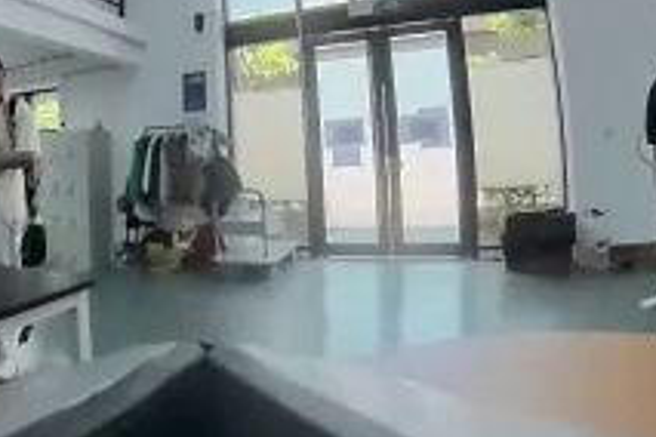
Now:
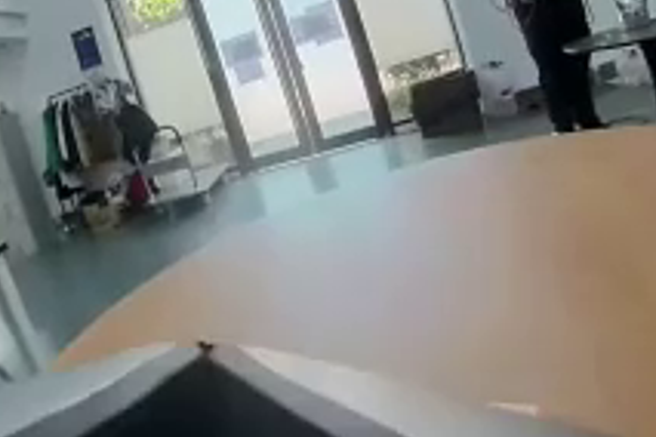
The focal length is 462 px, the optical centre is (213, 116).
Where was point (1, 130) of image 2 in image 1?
[90, 145]
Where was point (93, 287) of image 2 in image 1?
[141, 329]
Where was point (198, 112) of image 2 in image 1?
[286, 182]
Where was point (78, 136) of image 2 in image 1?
[163, 173]
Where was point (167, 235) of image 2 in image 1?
[223, 296]
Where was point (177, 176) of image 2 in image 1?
[248, 241]
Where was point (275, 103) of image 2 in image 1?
[365, 194]
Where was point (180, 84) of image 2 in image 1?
[275, 150]
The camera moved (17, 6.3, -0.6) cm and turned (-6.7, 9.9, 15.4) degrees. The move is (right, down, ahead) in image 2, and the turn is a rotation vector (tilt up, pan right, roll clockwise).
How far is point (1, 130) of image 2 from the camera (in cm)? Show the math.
Same point in image 1: (90, 145)
Lens distortion: too large to triangulate
Depth by eye ≈ 475.1 cm
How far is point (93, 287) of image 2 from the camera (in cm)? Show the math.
Same point in image 1: (141, 329)
Lens distortion: too large to triangulate
Depth by eye ≈ 293.2 cm
